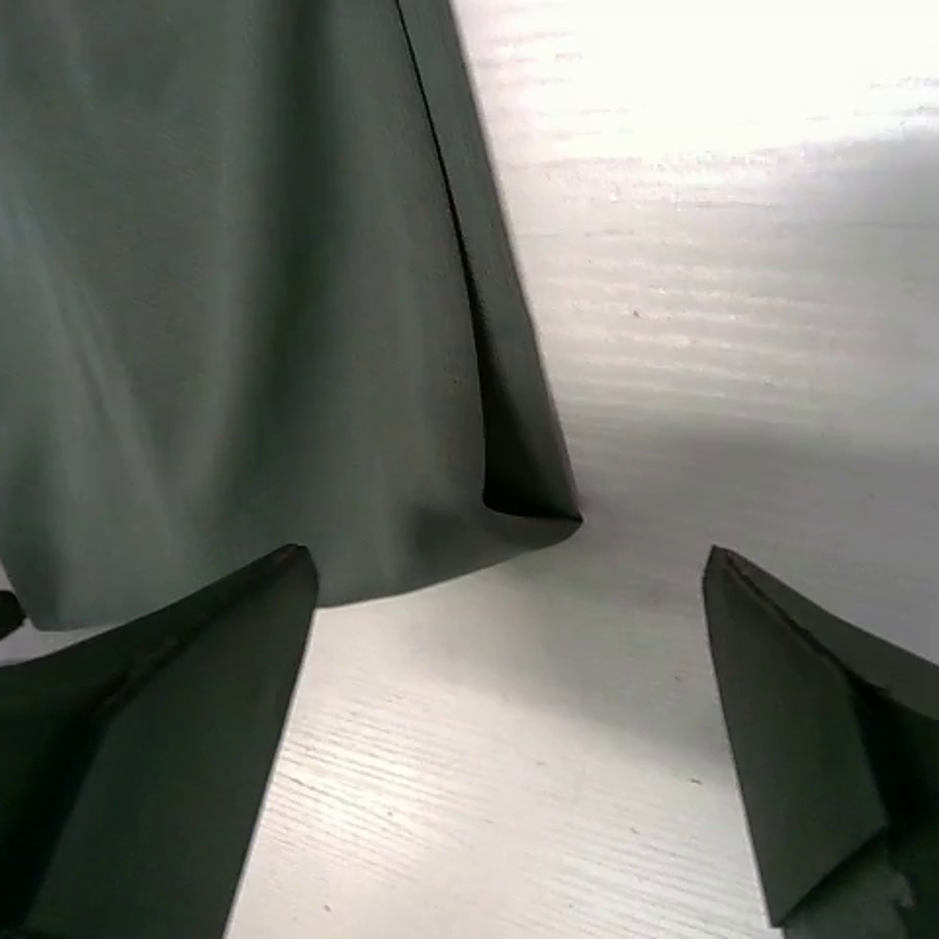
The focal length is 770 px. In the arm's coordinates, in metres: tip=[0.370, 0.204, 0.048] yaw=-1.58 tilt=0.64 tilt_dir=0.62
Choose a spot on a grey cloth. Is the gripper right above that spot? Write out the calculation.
Grey cloth: pixel (223, 327)
Spot straight below the gripper: (572, 503)
Gap right in the picture: about -0.089 m
Gap up in the picture: about 0.035 m
Picture right, in the arm's axes = (cos(yaw), sin(yaw)) = (cos(-1.58), sin(-1.58)) = (-0.009, -1.000)
Picture up, in the arm's axes = (-sin(yaw), cos(yaw)) = (1.000, -0.009)
Move = gap right * picture right + gap up * picture up = -0.089 * (-0.009, -1.000) + 0.035 * (1.000, -0.009) = (0.036, 0.089) m
Target = tip + move = (0.370, 0.204) + (0.036, 0.089) = (0.406, 0.293) m
Length of the move = sqrt(0.036^2 + 0.089^2) = 0.096 m
Lined up (within 0.02 m)? 0.096 >= 0.02, so no
